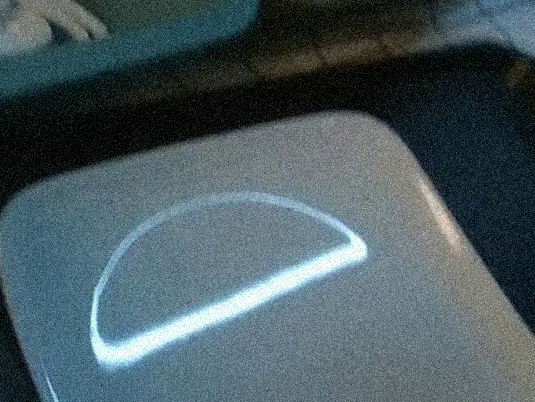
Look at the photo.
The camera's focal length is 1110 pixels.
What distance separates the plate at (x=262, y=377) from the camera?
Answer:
Approx. 460 millimetres
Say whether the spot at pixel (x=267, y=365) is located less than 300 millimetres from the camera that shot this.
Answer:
No
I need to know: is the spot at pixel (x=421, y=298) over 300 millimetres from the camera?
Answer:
Yes
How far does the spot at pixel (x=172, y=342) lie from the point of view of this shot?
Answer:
Approx. 448 millimetres
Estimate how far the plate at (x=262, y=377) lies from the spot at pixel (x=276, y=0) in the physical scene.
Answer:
Approx. 163 millimetres
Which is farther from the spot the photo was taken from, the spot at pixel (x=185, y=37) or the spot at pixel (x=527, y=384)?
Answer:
The spot at pixel (x=527, y=384)
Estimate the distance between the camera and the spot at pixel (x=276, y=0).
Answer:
Approx. 492 millimetres
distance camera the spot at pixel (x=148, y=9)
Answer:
Approx. 498 millimetres
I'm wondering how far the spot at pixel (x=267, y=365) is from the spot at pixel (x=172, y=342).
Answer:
Approx. 44 millimetres
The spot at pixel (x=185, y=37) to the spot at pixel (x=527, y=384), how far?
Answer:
Approx. 224 millimetres
